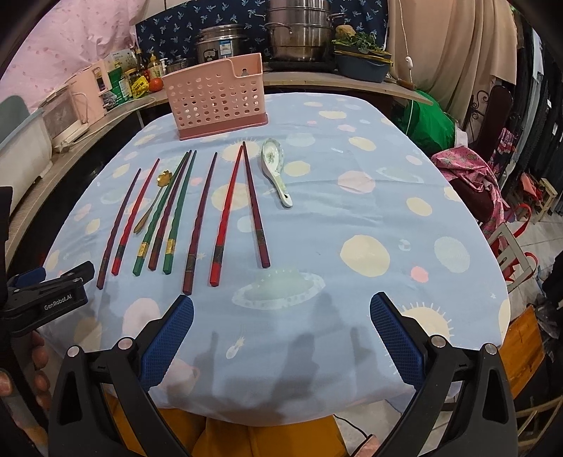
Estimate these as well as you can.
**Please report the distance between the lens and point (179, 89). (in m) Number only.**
0.299

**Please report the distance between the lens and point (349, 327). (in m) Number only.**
0.152

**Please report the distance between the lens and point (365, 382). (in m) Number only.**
0.124

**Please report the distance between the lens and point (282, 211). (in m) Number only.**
0.232

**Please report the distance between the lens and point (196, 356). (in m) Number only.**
0.140

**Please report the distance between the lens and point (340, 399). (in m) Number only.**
0.119

